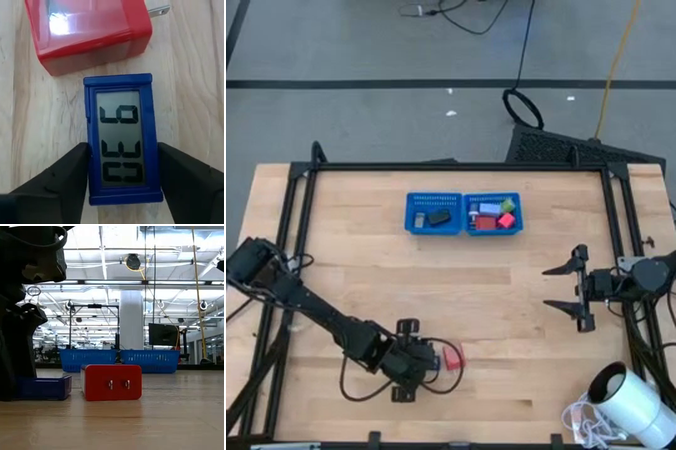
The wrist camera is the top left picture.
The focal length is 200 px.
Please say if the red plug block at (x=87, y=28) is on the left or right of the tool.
Left!
